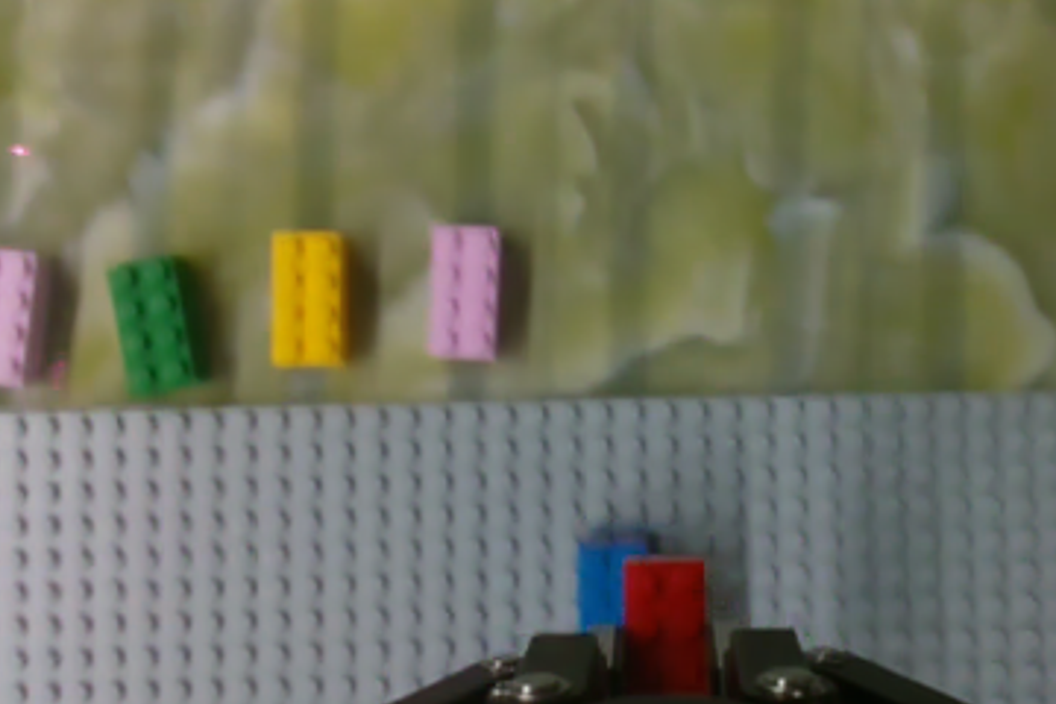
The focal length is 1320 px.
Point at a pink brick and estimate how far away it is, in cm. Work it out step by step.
Location: (462, 327)
Endpoints: (462, 359), (466, 228)
Span in pixels = √((466 − 462)² + (359 − 228)²) = 131 px
True span ≈ 3.2 cm
Depth = focal length × true span ÷ span in pixels = 1320 × 3.2 ÷ 131 = 32.2 cm
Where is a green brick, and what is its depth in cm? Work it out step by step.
Location: (148, 286)
Endpoints: (144, 262), (169, 392)
Span in pixels = √((169 − 144)² + (392 − 262)²) = 132 px
True span ≈ 3.2 cm
Depth = focal length × true span ÷ span in pixels = 1320 × 3.2 ÷ 132 = 32.0 cm
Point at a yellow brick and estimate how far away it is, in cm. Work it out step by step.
Location: (306, 250)
Endpoints: (308, 233), (308, 365)
Span in pixels = 365 − 233 = 132 px
True span ≈ 3.2 cm
Depth = focal length × true span ÷ span in pixels = 1320 × 3.2 ÷ 132 = 32.0 cm
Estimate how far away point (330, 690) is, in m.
0.321
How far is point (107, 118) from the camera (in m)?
0.331
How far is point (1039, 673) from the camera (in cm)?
32.2
